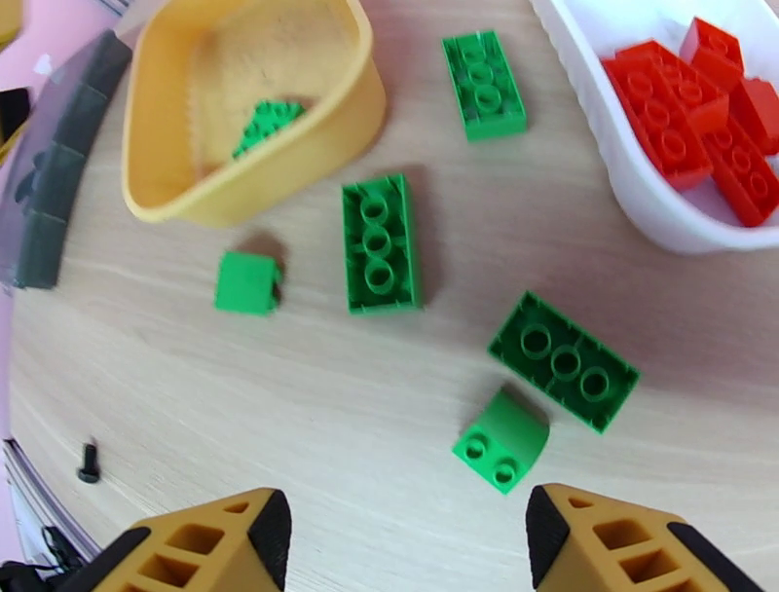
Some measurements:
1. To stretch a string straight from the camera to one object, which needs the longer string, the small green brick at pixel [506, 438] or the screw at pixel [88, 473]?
the screw
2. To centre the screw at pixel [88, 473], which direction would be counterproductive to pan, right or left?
right
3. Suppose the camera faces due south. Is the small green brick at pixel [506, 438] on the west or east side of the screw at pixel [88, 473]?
west
